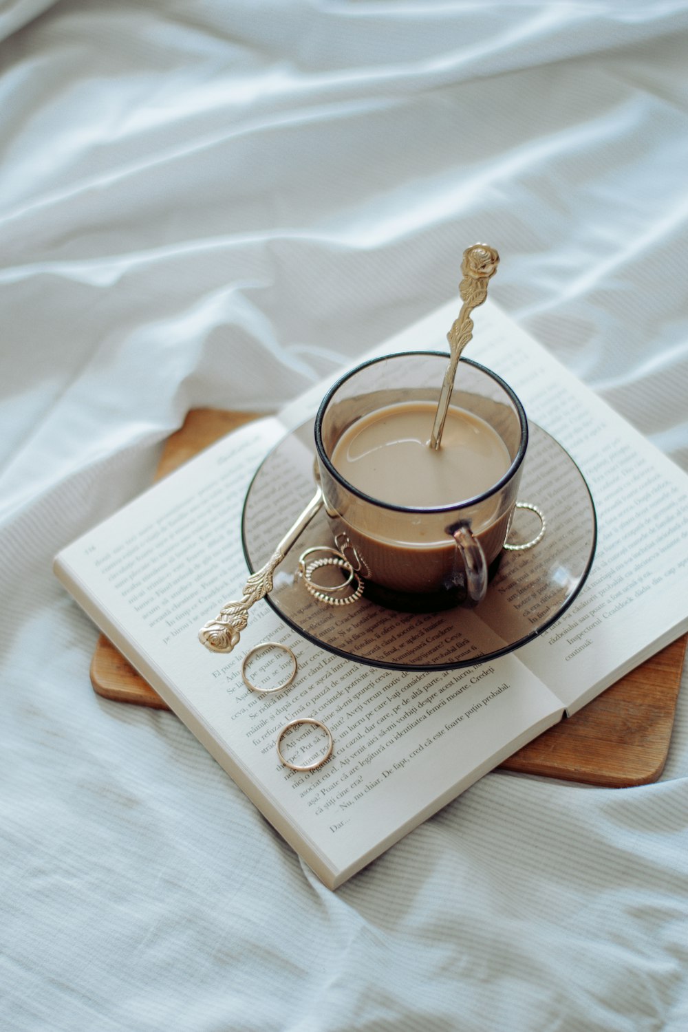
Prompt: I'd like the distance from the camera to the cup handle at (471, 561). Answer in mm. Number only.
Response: 533

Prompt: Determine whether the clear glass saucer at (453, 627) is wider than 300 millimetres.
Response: Nope.

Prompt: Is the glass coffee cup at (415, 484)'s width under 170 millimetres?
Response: Yep.

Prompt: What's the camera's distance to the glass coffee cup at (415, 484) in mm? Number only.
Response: 544

